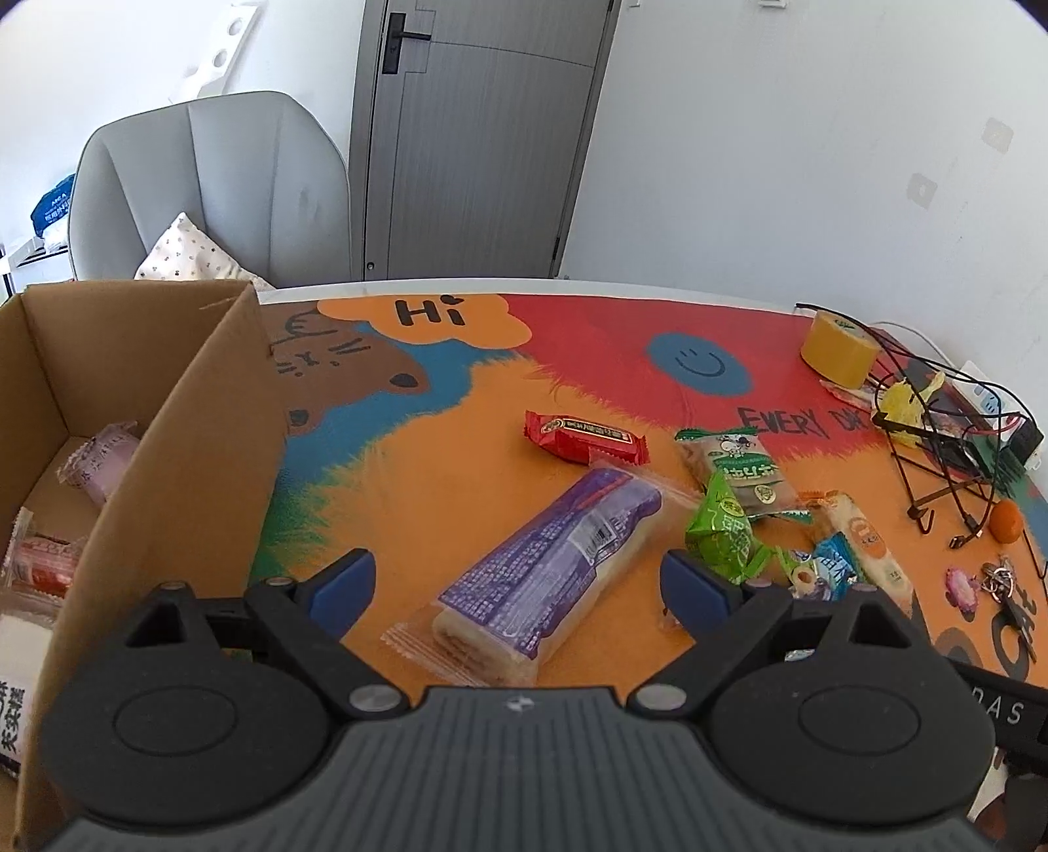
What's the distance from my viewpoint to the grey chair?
560 mm.
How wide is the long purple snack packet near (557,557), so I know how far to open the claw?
Somewhere near 41 mm.
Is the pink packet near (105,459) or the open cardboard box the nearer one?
The open cardboard box is nearer.
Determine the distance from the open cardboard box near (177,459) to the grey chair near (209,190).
About 703 mm apart.
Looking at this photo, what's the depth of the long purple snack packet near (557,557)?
Somewhere near 173 mm.
